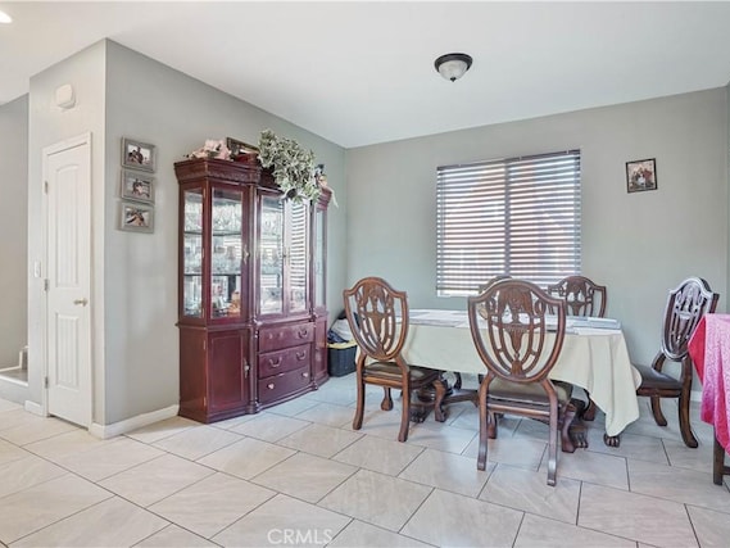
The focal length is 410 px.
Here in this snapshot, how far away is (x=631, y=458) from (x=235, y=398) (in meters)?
2.70

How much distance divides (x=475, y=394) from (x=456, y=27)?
2.43 meters

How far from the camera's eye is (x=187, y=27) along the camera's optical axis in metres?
2.65

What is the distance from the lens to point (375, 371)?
9.50 ft

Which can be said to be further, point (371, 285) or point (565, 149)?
point (565, 149)

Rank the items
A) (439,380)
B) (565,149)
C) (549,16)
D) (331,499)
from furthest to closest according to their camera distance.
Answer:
(565,149), (439,380), (549,16), (331,499)

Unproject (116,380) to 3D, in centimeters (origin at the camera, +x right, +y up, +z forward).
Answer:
(-171, -73, 284)

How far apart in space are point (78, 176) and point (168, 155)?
24.1 inches

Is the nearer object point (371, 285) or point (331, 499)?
point (331, 499)

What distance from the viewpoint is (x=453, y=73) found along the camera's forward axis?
119 inches

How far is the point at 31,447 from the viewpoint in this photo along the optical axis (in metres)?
2.65

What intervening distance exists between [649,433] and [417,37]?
308 cm

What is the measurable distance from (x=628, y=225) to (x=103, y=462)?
175 inches

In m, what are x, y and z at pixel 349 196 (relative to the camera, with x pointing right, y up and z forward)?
(-0.19, 0.98, 5.25)

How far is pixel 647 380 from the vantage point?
8.61 feet

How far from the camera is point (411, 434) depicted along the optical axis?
284 centimetres

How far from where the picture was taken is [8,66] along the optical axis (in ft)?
10.3

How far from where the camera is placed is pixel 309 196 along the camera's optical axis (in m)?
3.65

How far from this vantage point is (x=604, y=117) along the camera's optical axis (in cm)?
382

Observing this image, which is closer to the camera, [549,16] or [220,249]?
[549,16]

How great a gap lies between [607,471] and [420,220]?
3114 millimetres

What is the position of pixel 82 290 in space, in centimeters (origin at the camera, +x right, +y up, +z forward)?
(-197, -12, 289)

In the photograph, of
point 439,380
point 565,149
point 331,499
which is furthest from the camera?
point 565,149
